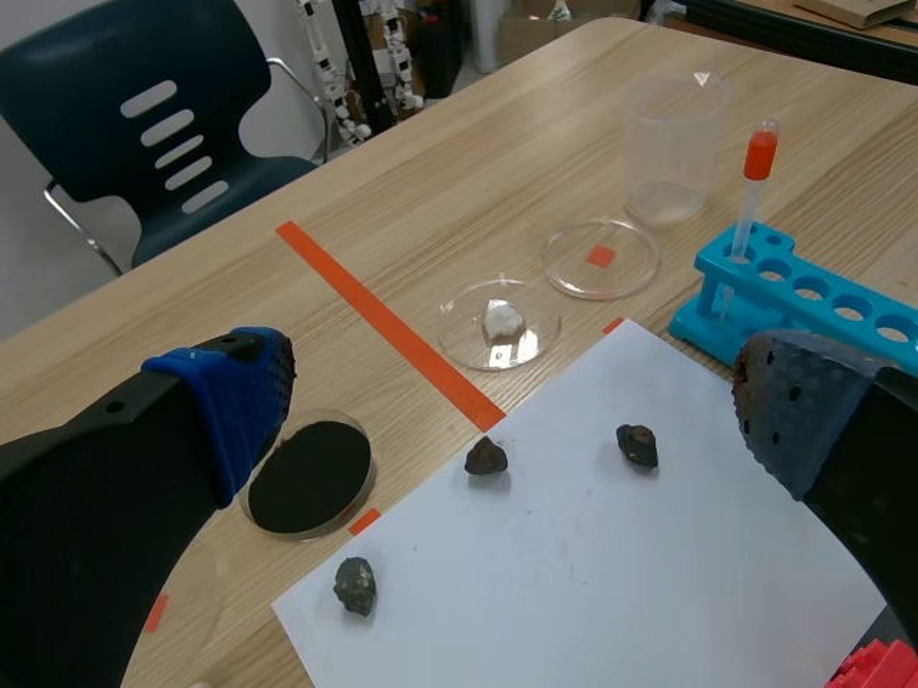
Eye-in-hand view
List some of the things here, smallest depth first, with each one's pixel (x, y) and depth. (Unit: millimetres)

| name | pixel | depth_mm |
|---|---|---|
| test tube with red cap | [763, 139] | 261 |
| dark rock | [355, 585] | 293 |
| white paper sheet | [631, 535] | 306 |
| blue test tube rack | [775, 288] | 307 |
| clear petri dish | [184, 618] | 313 |
| dark rock | [637, 443] | 321 |
| dark rock | [486, 457] | 328 |
| petri dish with black powder | [319, 476] | 356 |
| clear plastic beaker | [673, 123] | 401 |
| clear petri dish | [462, 336] | 419 |
| clear petri dish | [595, 258] | 451 |
| dark blue chair | [144, 103] | 991 |

